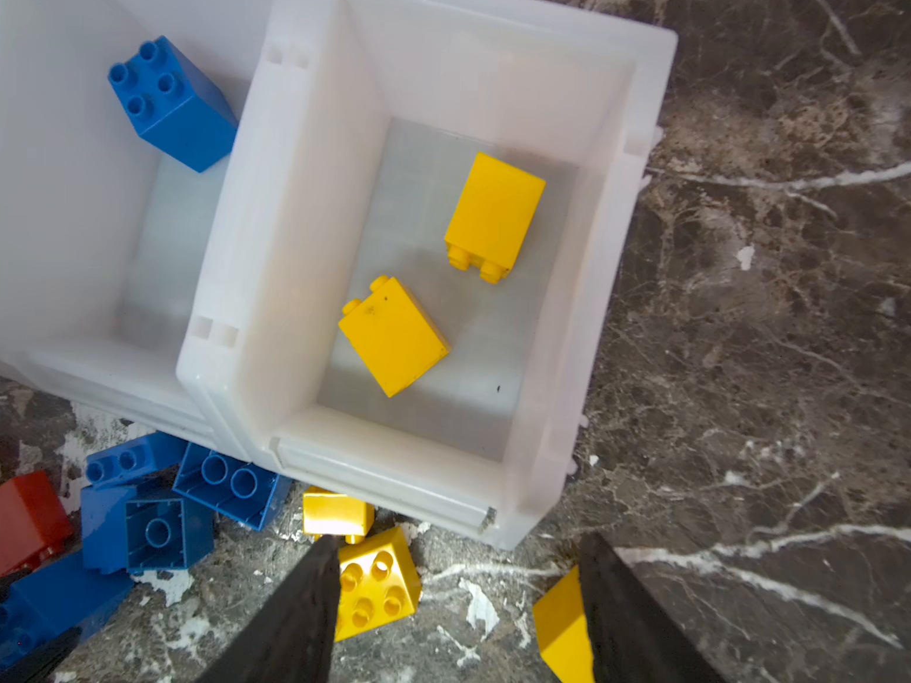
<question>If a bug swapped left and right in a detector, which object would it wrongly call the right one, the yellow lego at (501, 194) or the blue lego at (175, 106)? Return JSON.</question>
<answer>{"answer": "the blue lego"}</answer>
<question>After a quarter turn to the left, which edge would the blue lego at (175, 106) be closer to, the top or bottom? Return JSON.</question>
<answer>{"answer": "bottom"}</answer>
